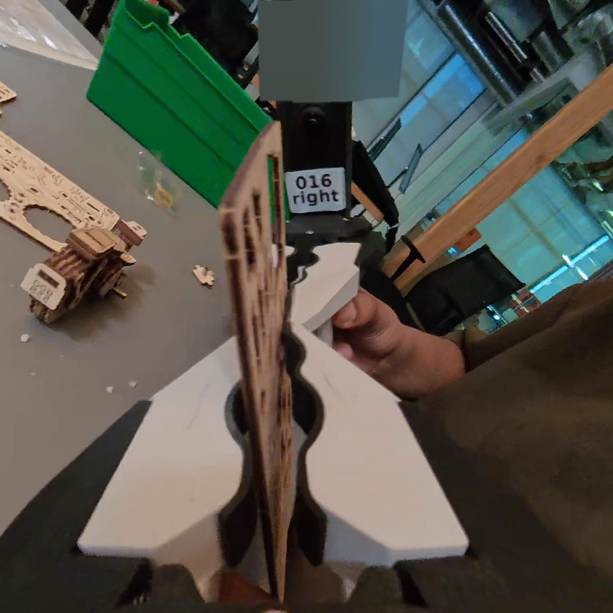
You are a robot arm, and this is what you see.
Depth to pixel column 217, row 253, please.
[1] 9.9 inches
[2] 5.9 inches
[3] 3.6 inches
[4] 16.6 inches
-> [4]
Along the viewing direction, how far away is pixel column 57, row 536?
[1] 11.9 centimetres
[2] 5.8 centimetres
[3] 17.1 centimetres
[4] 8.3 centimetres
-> [2]
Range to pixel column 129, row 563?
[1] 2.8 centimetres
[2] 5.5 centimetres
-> [2]
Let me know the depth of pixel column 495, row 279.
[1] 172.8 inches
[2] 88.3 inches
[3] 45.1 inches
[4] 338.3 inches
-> [2]
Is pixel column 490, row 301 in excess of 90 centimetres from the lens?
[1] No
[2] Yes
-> [2]
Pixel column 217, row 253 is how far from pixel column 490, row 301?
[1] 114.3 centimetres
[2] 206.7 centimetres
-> [2]
